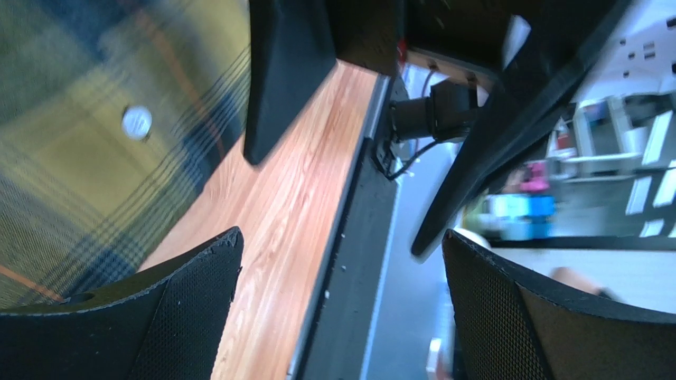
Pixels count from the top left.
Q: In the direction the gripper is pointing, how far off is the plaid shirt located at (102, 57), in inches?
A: That'd be 2.3 in.
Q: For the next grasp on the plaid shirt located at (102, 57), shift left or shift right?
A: It's left for the plaid shirt located at (102, 57).
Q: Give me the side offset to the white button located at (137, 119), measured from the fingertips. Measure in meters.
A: I'd say 0.098 m to the left.
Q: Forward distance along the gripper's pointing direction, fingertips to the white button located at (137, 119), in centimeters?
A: About 5.0 cm, forward only.
